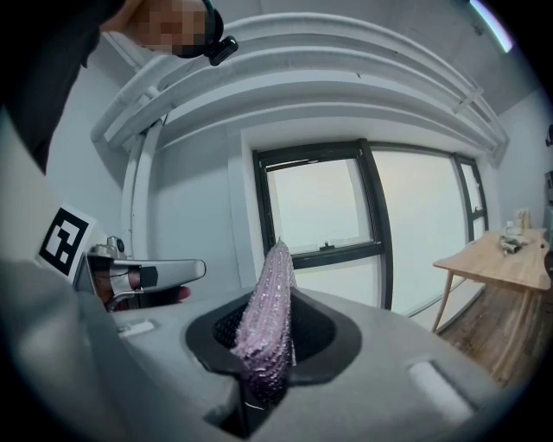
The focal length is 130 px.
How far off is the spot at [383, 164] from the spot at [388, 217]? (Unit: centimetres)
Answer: 49.7 centimetres
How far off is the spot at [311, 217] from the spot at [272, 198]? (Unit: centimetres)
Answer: 33.8 centimetres
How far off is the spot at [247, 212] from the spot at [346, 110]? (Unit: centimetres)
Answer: 93.3 centimetres
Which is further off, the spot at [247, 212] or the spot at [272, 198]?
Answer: the spot at [272, 198]
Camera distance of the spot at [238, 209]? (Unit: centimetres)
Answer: 67.0 centimetres
